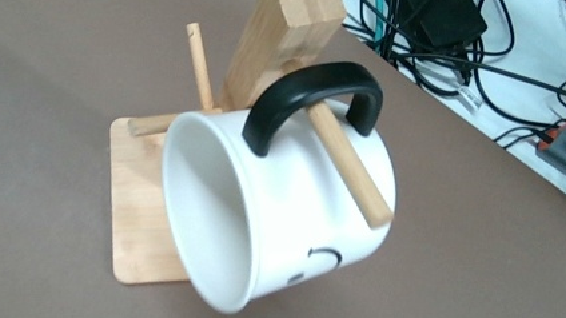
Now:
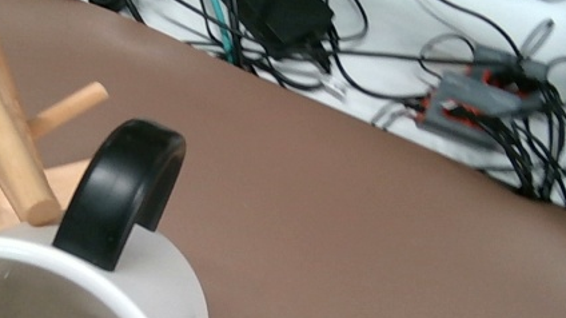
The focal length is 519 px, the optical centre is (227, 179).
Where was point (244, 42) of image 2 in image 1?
[397, 36]
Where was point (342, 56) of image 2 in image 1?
[482, 70]
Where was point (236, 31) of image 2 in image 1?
[392, 24]
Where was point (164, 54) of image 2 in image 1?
hidden
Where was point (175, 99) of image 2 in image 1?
hidden
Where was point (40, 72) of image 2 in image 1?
[205, 24]
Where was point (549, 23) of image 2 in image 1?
out of view
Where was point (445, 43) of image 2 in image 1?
out of view
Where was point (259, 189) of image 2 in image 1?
hidden
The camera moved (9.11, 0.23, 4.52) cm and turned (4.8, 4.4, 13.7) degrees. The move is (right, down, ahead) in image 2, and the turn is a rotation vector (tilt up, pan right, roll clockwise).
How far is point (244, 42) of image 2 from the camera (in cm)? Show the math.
In image 1: (397, 36)
Lens distortion: small
Without the rotation = (397, 36) rotated by (-4.8, -4.4, -13.7) degrees = (319, 54)
Shift in x = 319 - 244 = 75 px
Pixels from centre = 319 - 227 = 92 px
Depth = (focal length * move right - pixels from centre * move ahead) / shift = (519 * 9.11 - 92 * 4.52) / 75 = (4728.09 - 415.84) / 75 = 4312.25 / 75 = 57.5 cm
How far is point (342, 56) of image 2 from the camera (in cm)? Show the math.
In image 1: (482, 70)
Lens distortion: small
Without the rotation = (482, 70) rotated by (-4.8, -4.4, -13.7) degrees = (405, 67)
Shift in x = 405 - 342 = 63 px
Pixels from centre = 405 - 227 = 178 px
Depth = (focal length * move right - pixels from centre * move ahead) / shift = (519 * 9.11 - 178 * 4.52) / 63 = (4728.09 - 804.56) / 63 = 3923.53 / 63 = 62.3 cm
